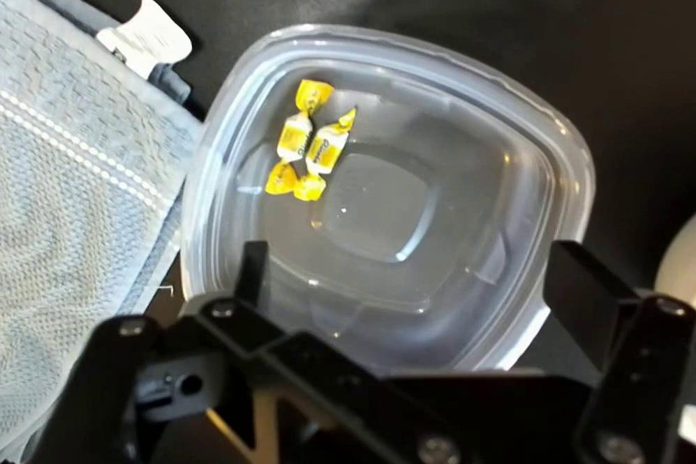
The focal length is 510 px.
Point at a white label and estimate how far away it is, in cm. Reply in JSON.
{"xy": [146, 42], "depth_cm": 26.1}
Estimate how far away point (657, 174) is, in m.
0.256
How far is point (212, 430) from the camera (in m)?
0.361
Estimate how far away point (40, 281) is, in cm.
31.8
